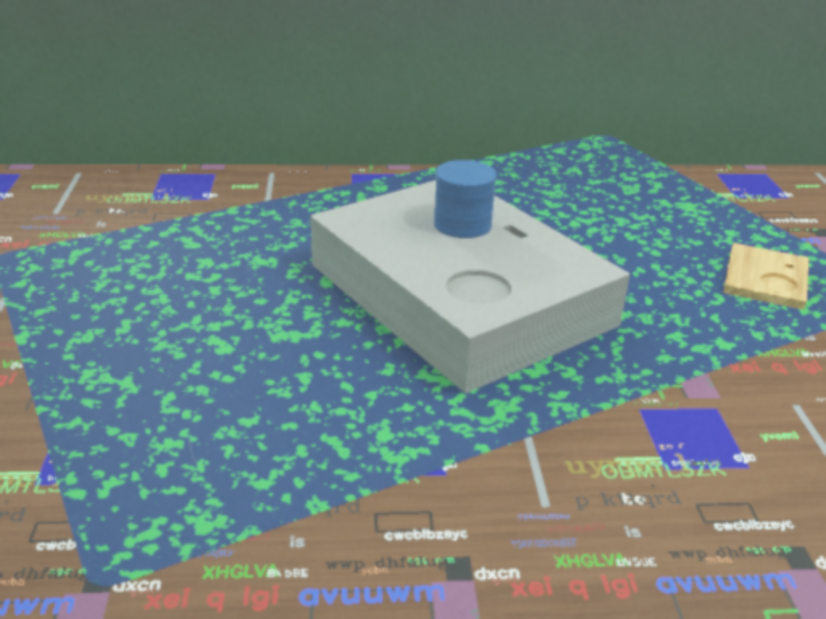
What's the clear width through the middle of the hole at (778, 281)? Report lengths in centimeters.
3.1
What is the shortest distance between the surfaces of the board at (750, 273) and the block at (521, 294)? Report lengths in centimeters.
11.2
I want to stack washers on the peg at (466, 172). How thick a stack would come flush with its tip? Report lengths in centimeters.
4.7
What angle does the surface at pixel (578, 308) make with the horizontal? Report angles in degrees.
90
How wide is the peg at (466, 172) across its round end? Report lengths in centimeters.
4.8
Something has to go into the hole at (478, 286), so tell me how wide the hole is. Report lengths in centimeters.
4.9
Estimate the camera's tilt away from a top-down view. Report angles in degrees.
57
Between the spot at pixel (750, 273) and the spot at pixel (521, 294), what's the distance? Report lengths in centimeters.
24.0
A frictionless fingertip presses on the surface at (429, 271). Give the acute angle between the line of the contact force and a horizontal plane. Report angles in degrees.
90
